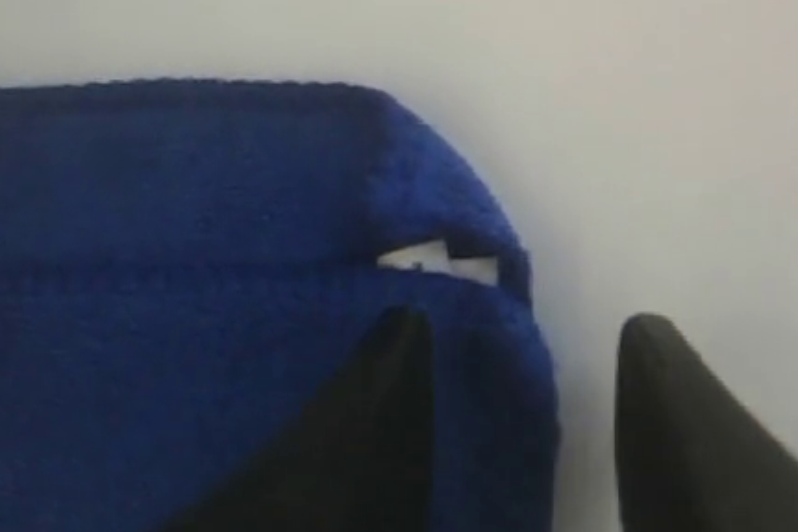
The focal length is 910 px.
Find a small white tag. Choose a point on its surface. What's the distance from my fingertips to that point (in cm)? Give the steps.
Where the fingertips would meet: pixel (517, 383), depth ≈ 12.0 cm
Small white tag: pixel (441, 264), depth ≈ 13.7 cm
Ahead = object depth - fingertip depth = 13.7 - 12.0 = 1.7 cm
Right of the fingertips ≈ -1.2 cm
Down from the fingertips ≈ -1.3 cm
Distance = √(ahead² + right² + down²) = √(1.7² + (-1.2)² + (-1.3)²) = 2.5 cm
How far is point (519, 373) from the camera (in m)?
0.13
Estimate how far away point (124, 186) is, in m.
0.15
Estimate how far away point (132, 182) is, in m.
0.15
